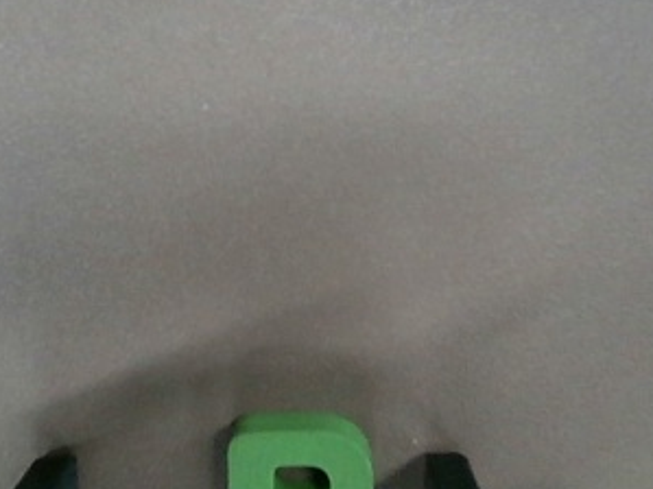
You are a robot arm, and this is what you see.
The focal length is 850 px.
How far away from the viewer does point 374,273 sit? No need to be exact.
By my estimate, point 374,273 is 6 inches from the camera.

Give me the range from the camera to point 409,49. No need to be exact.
Along the camera's viewing axis, point 409,49 is 5 inches out.

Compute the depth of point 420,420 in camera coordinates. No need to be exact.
The range from the camera to point 420,420 is 6 inches.

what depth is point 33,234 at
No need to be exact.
Point 33,234 is at a depth of 6 inches.

